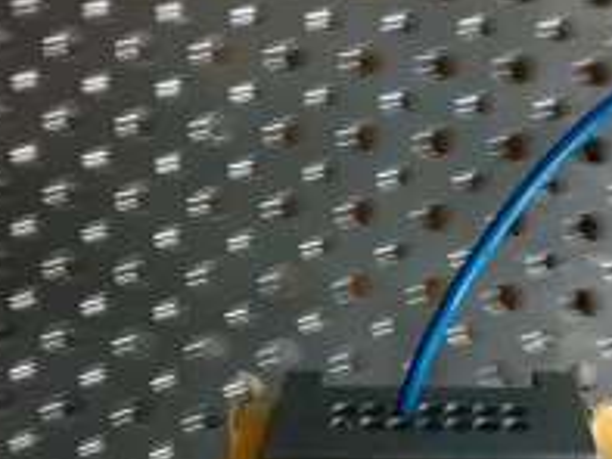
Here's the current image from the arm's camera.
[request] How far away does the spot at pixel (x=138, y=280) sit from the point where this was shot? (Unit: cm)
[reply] 26.2 cm
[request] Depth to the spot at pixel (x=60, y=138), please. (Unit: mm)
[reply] 267 mm
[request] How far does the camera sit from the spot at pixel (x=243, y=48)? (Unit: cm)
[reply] 25.7 cm
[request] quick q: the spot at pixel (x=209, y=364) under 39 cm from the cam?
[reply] Yes
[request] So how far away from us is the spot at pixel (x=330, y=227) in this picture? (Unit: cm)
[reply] 25.0 cm
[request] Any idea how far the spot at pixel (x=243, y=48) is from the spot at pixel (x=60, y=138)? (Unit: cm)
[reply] 5.6 cm
